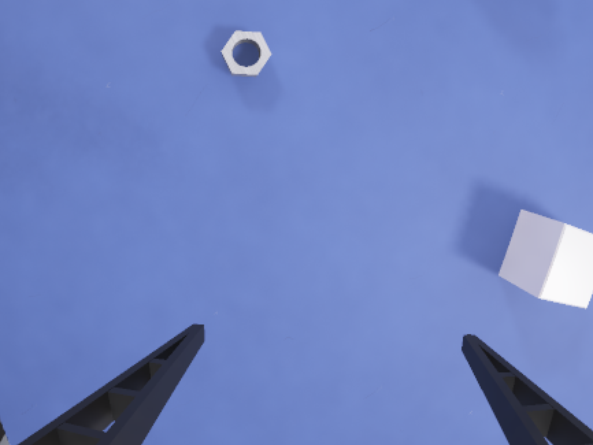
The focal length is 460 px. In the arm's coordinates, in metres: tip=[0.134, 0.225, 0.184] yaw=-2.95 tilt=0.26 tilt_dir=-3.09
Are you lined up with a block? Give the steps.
Block: pixel (553, 259)
Spot straight below the gripper: (287, 252)
Error right in the picture ≈ 0.129 m
Error up in the picture ≈ 0.003 m
Picture right, in the arm's axes = (cos(yaw), sin(yaw)) = (cos(-2.95), sin(-2.95)) = (-0.982, -0.190)
Picture up, in the arm's axes = (-sin(yaw), cos(yaw)) = (0.190, -0.982)
Move = error right · picture right + error up · picture up = 0.129 · (-0.982, -0.190) + 0.003 · (0.190, -0.982) = (-0.126, -0.027) m
New position = tip + move = (0.134, 0.225) + (-0.126, -0.027) = (0.008, 0.198) m
Length of the move = √((-0.126)² + (-0.027)²) = 0.129 m
Lined up (within 0.02 m)? 0.129 ≥ 0.02, so no
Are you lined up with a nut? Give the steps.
Nut: pixel (245, 39)
Spot straight below the gripper: (287, 252)
Error right in the picture ≈ -0.023 m
Error up in the picture ≈ 0.099 m
Picture right, in the arm's axes = (cos(yaw), sin(yaw)) = (cos(-2.95), sin(-2.95)) = (-0.982, -0.190)
Picture up, in the arm's axes = (-sin(yaw), cos(yaw)) = (0.190, -0.982)
Move = error right · picture right + error up · picture up = -0.023 · (-0.982, -0.190) + 0.099 · (0.190, -0.982) = (0.041, -0.093) m
New position = tip + move = (0.134, 0.225) + (0.041, -0.093) = (0.175, 0.132) m
Length of the move = √(0.041² + (-0.093)²) = 0.102 m
Lined up (within 0.02 m)? 0.102 ≥ 0.02, so no
